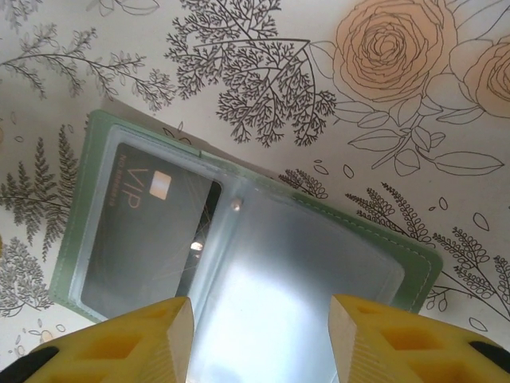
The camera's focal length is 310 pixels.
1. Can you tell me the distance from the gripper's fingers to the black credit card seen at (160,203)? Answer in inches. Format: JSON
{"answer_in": 2.7}
